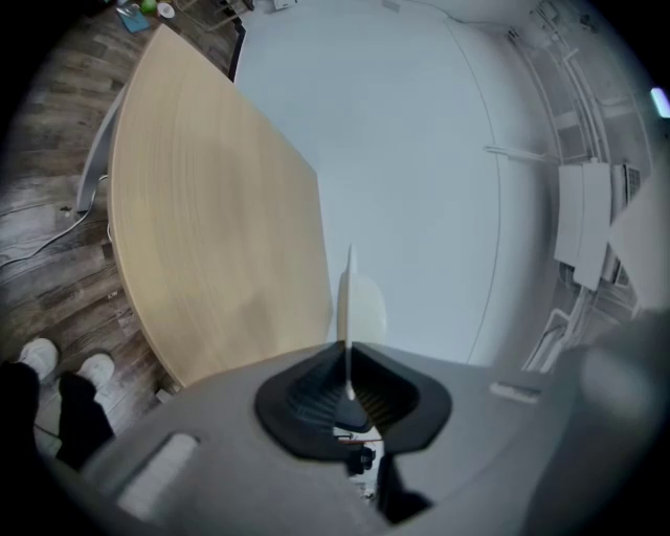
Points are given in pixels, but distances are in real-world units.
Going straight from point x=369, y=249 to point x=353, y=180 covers 0.479 meters.
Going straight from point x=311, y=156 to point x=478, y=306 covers 1.855 meters.
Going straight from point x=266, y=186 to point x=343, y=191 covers 0.706 meters.
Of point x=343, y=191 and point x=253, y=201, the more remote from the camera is point x=343, y=191.
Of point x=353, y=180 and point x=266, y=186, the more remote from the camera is point x=353, y=180.
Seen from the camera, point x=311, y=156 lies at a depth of 0.916 meters.
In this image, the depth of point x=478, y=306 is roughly 1.152 meters.
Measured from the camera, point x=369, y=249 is 1.091 meters away.
